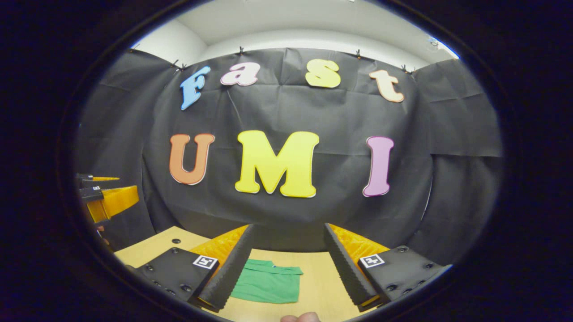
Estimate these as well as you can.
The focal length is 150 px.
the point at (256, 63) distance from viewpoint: 0.64 m
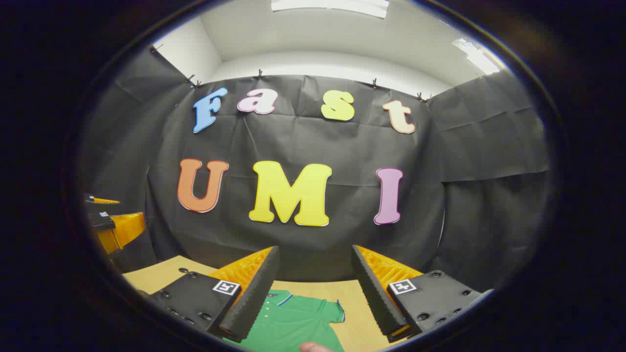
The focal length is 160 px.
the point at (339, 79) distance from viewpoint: 0.90 m
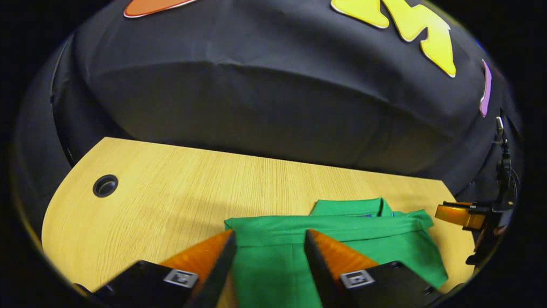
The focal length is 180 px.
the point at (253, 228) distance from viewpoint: 0.18 m
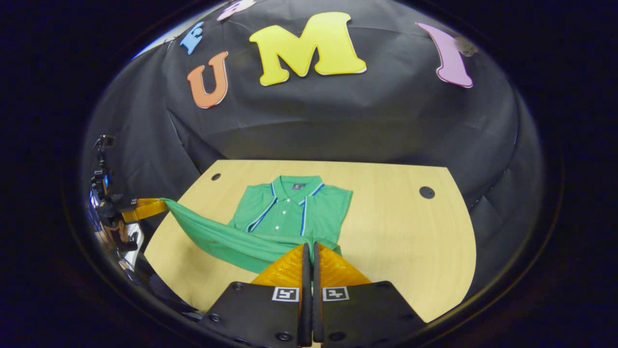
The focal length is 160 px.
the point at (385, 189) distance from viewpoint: 0.42 m
